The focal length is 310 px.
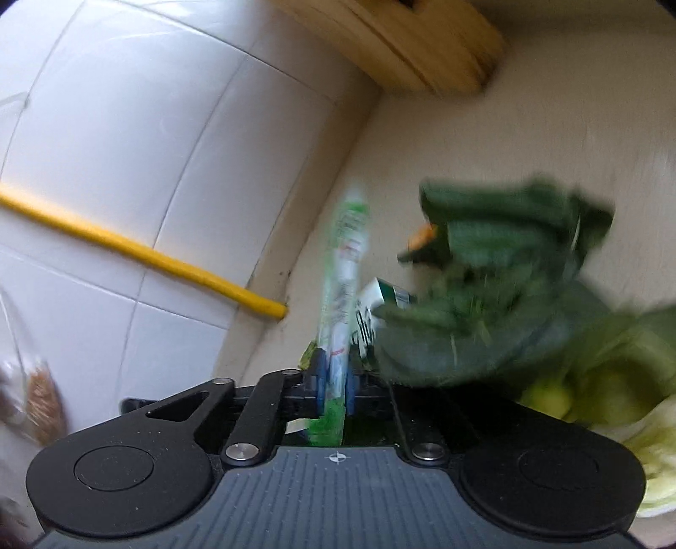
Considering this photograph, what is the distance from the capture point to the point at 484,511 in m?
0.040

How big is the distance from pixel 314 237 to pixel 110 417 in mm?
403

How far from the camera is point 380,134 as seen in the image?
333 millimetres

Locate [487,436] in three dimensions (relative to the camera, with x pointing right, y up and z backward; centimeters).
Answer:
(3.2, -3.2, -5.8)

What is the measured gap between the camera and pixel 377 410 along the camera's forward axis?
0.092 meters

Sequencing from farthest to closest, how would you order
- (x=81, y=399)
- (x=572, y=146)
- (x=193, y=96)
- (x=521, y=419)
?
(x=81, y=399), (x=193, y=96), (x=572, y=146), (x=521, y=419)

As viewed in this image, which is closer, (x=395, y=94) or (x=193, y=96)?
(x=193, y=96)

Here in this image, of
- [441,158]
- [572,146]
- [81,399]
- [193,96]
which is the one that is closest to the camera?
[572,146]

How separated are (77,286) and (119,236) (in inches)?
3.52

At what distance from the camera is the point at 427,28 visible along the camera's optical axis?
180mm

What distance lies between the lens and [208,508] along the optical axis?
4.0cm

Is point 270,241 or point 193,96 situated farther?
point 270,241

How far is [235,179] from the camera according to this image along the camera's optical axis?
1.118 ft

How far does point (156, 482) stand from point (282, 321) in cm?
33.5

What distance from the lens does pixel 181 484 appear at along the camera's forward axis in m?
0.044

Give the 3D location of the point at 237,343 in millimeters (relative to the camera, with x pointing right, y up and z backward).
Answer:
(-137, -72, -399)

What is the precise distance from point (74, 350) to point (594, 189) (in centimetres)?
54.6

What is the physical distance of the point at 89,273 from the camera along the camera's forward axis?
293mm

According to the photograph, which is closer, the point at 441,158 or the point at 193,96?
the point at 441,158

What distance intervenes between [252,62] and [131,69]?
0.145 m

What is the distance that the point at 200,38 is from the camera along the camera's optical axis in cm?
25.1

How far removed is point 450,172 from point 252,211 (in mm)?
236

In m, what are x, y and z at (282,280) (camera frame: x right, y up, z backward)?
(-0.074, 0.011, -0.395)
